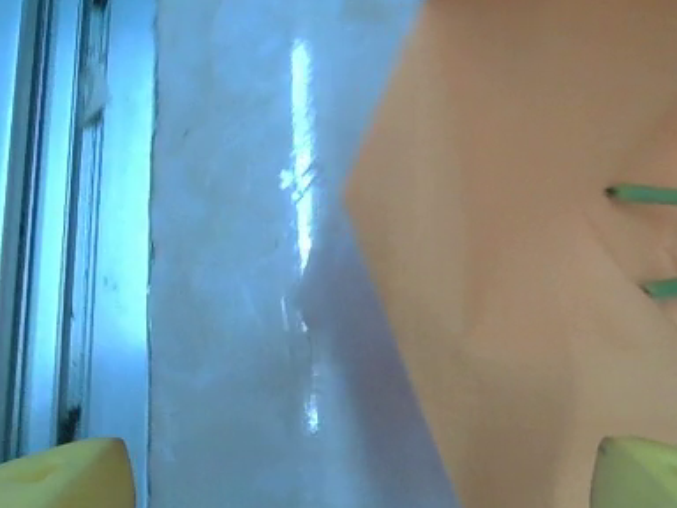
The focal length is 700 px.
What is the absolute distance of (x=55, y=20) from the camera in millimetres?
211

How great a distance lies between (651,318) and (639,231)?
27 millimetres

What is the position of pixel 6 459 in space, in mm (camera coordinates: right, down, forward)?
(-89, 55, 190)

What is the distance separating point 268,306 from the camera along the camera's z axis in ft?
0.673

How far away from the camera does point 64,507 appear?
3.01 inches

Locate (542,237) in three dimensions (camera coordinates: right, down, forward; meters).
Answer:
(0.061, -0.005, 0.205)

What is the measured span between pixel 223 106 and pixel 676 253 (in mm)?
151

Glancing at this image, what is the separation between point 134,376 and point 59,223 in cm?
4.9

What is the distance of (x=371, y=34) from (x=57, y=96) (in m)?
0.099

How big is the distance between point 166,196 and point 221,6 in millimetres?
64

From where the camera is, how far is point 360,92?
21.9cm

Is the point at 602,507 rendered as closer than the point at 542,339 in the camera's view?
Yes

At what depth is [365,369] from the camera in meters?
0.205

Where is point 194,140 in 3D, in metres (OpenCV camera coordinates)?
(-0.044, -0.035, 0.210)

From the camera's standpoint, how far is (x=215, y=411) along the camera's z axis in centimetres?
19.9

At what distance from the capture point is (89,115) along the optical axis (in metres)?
0.207

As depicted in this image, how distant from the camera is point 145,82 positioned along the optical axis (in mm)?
212

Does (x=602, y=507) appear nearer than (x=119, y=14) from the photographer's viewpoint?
Yes

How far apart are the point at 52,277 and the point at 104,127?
0.047 meters

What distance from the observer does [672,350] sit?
210 millimetres

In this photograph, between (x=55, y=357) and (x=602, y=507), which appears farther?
(x=55, y=357)
